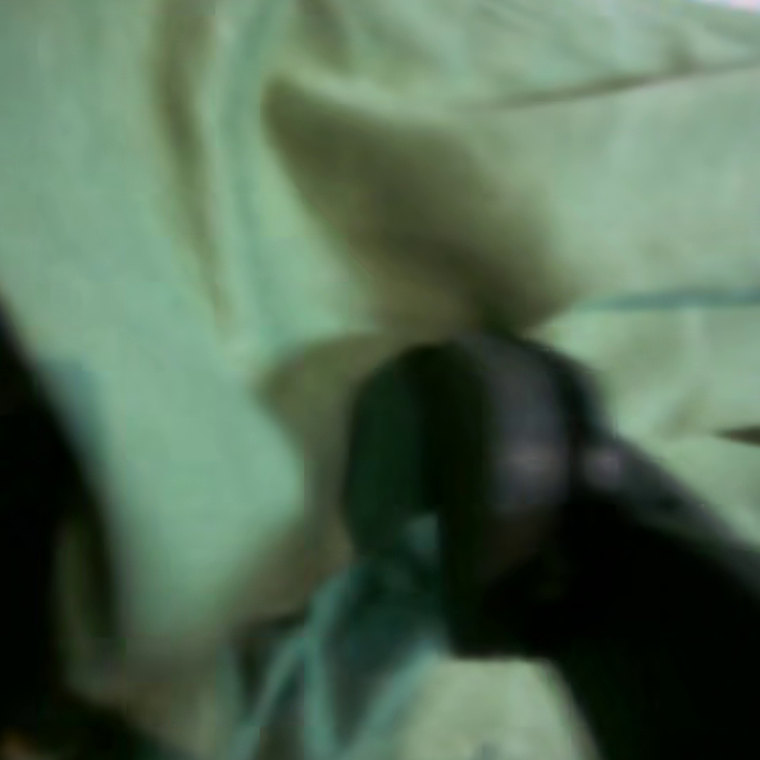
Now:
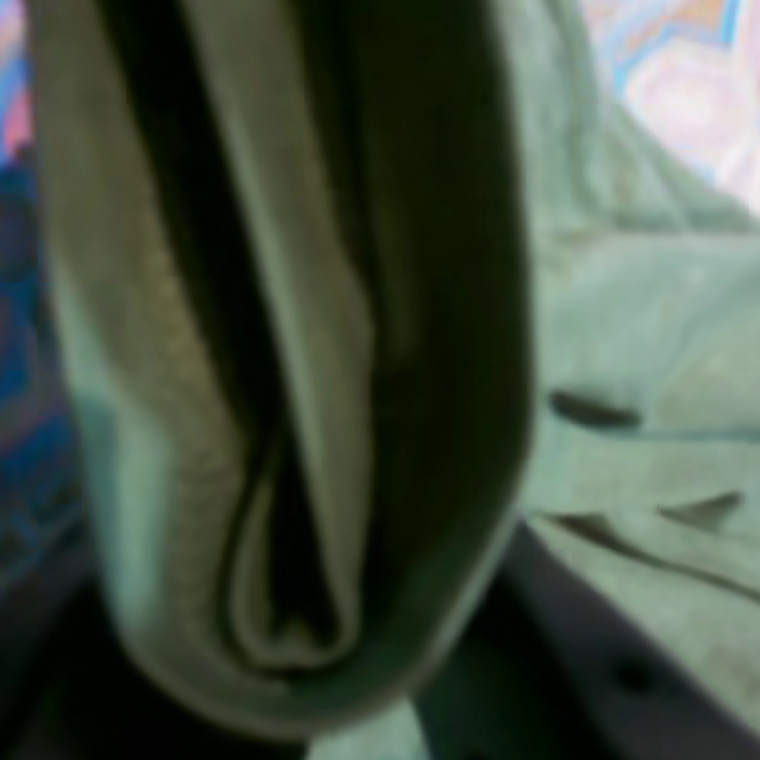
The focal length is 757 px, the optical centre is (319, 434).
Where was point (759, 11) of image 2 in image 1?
out of view
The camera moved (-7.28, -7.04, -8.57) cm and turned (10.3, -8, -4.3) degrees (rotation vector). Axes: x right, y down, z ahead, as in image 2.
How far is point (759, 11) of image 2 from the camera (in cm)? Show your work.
Same point in image 1: out of view, so can't triangulate
Depth by eye ≈ 20.0 cm
